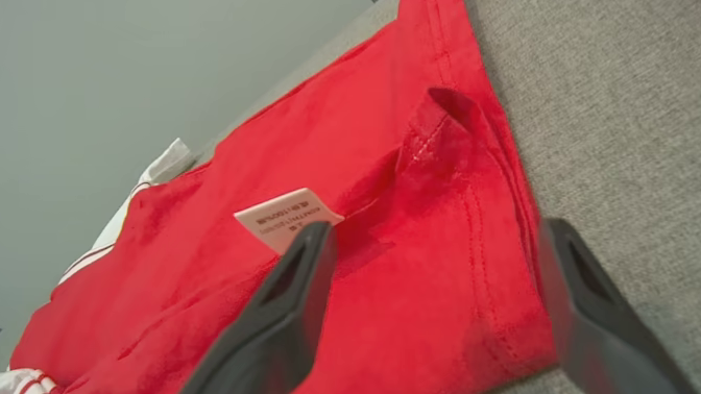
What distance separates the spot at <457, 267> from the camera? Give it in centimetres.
about 14.9cm
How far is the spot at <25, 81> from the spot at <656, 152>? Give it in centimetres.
about 72.6cm
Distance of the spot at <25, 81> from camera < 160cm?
yes
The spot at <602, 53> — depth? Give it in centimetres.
about 15.9cm
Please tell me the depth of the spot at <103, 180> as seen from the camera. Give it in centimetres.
about 77.2cm
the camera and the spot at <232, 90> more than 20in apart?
yes
